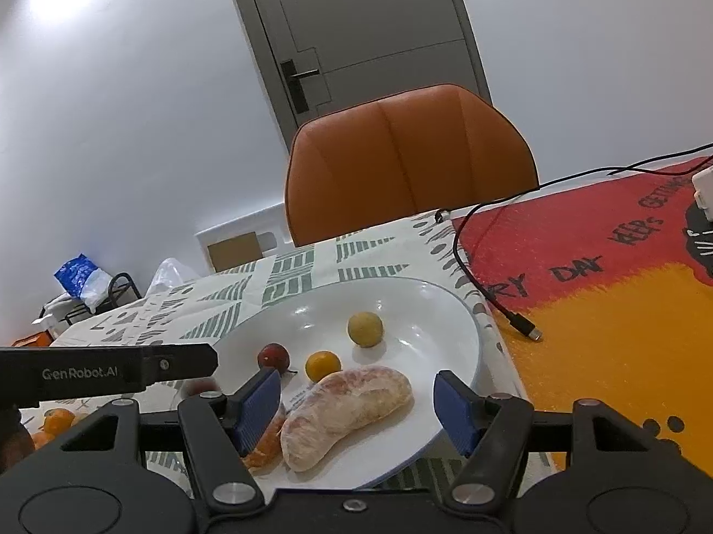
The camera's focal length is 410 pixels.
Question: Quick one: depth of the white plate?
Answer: That's 0.272 m.

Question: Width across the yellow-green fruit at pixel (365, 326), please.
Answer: About 0.026 m, judging by the image.

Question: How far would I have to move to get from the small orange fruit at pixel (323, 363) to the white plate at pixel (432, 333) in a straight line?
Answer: I get 0.077 m.

